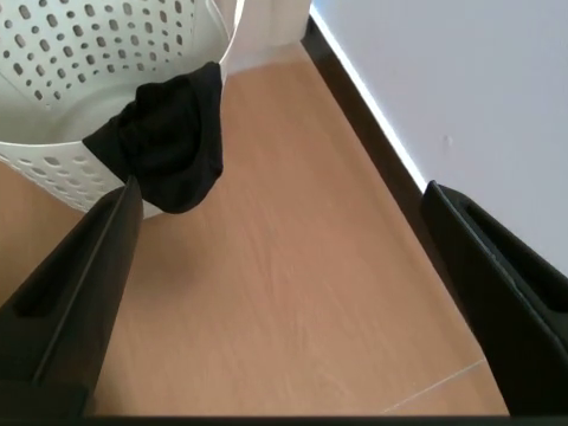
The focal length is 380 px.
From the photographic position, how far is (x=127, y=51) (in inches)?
29.39

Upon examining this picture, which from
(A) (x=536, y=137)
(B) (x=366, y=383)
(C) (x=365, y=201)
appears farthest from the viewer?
(C) (x=365, y=201)

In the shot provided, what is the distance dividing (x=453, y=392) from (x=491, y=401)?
65mm

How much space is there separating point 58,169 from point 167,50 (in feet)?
1.24

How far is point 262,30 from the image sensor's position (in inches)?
34.20

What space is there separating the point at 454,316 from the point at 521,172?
32.2cm

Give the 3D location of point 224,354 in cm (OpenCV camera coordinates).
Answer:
(-10.8, 24.9, 66.8)

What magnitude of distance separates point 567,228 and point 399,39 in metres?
0.40

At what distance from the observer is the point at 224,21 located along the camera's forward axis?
0.57m

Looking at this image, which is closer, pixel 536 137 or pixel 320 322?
pixel 536 137

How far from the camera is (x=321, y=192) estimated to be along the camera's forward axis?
824 millimetres

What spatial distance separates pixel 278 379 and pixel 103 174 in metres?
0.45

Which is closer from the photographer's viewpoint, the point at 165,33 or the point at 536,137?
the point at 536,137

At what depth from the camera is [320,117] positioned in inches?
35.59

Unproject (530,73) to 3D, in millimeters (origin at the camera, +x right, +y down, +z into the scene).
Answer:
(302, -172, 493)

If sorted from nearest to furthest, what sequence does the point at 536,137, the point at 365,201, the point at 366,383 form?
the point at 536,137
the point at 366,383
the point at 365,201

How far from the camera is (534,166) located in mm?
531

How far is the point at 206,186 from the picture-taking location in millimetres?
493

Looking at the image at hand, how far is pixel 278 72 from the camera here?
94.4 centimetres

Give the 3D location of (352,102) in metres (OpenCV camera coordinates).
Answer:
(0.149, -0.249, 0.871)

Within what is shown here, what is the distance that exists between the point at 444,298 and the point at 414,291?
0.06m

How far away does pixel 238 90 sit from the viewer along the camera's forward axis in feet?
2.98

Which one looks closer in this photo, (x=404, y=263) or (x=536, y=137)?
(x=536, y=137)
